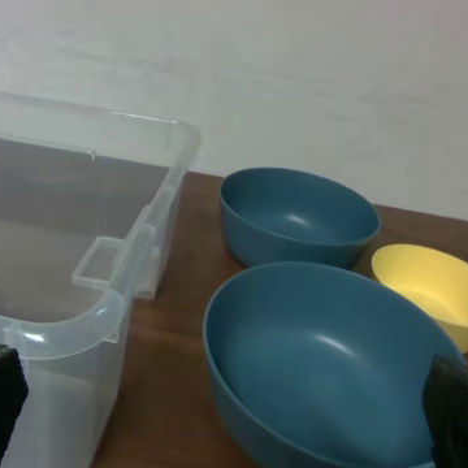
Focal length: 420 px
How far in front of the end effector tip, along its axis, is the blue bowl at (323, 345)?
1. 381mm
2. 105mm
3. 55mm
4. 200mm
4. 200mm
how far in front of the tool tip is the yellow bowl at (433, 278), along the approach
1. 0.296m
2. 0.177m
1. 0.296m
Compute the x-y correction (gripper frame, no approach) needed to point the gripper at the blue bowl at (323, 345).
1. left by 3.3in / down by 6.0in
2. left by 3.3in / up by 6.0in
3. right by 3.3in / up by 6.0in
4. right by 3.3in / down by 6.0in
4. right by 3.3in / down by 6.0in
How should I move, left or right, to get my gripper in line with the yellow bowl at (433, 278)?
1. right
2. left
1. right
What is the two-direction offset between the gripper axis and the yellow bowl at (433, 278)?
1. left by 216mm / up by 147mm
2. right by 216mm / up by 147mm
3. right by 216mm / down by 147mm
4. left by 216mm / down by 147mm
3. right by 216mm / down by 147mm
